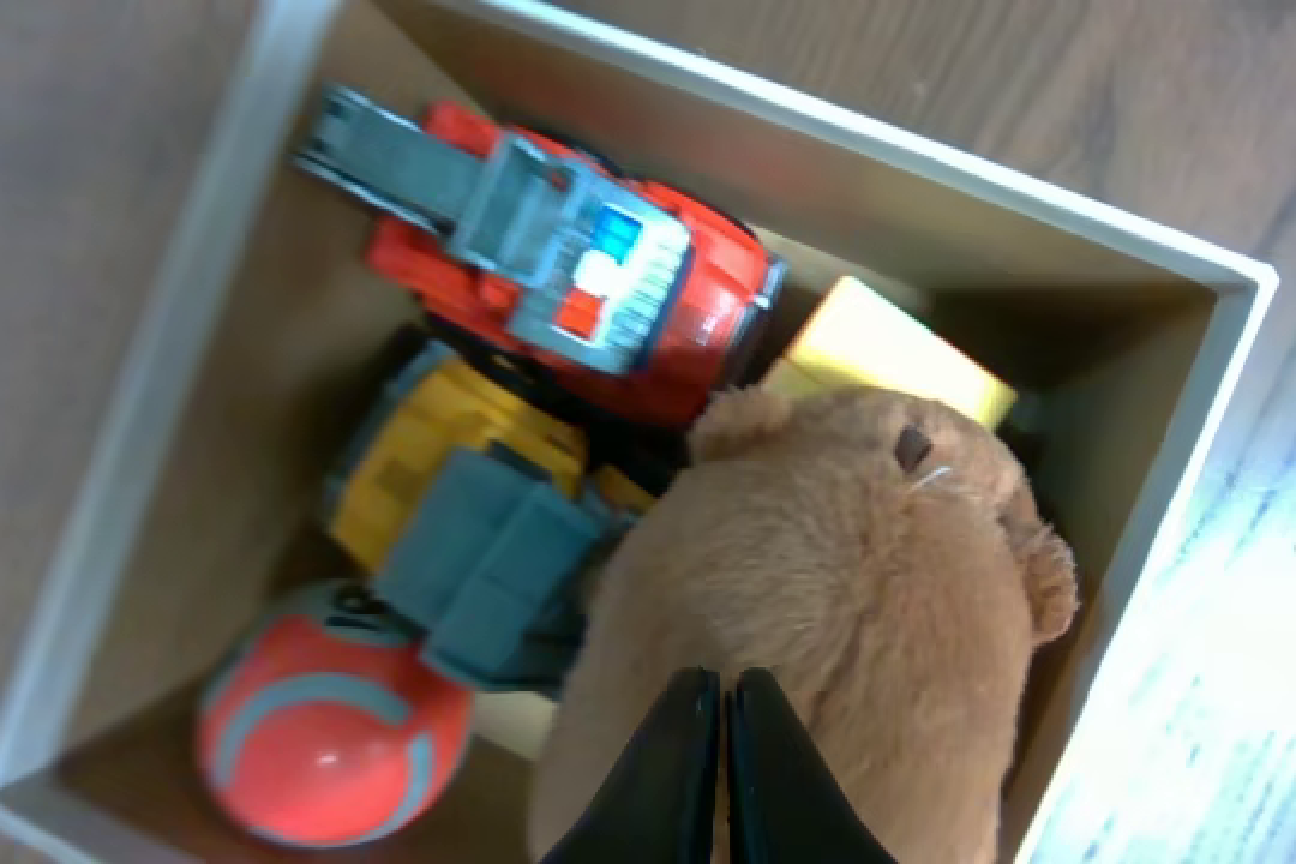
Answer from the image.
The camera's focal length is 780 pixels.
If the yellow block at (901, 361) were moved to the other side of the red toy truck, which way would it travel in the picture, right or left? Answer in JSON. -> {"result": "left"}
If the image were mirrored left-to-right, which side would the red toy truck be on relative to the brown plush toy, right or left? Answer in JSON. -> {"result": "right"}
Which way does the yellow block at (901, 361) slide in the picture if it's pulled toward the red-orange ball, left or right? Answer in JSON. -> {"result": "left"}
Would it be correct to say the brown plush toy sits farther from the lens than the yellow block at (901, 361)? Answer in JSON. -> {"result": "no"}
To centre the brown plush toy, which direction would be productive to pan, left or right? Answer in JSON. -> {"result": "right"}
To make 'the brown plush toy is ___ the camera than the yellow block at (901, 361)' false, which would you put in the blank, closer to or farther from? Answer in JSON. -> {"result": "farther from"}
